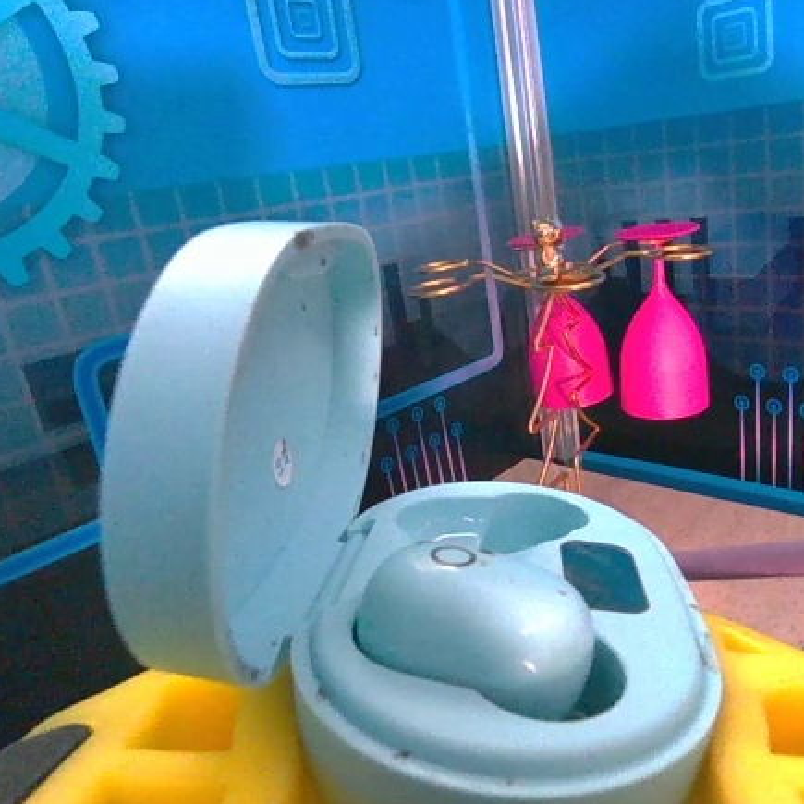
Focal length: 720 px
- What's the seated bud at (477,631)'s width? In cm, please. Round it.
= 1
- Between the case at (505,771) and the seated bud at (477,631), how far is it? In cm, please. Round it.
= 1
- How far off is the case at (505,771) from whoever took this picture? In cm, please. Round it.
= 5
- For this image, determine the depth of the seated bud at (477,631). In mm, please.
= 55
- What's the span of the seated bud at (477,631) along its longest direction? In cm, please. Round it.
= 2
